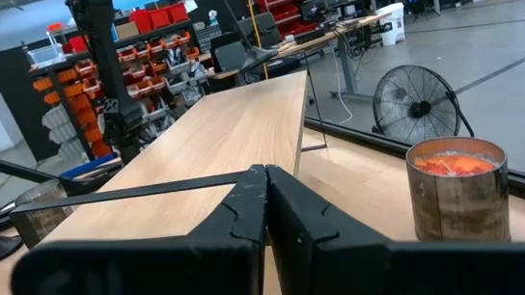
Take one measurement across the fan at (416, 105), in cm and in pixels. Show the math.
True span ≈ 46.7 cm
Opposite edges: (373, 105), (458, 105)
Span in pixels = 458 − 373 = 85 px
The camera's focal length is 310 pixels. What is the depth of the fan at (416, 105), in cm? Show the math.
Distance = focal length × true span ÷ span in pixels = 310 × 46.7 ÷ 85 = 170.3 cm
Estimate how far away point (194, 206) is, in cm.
22.9
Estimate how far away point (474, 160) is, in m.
0.301
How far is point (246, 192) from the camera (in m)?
0.082
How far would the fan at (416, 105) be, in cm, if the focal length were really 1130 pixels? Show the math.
Distance = focal length × true span ÷ span in pixels = 1130 × 46.7 ÷ 85 = 620.8 cm
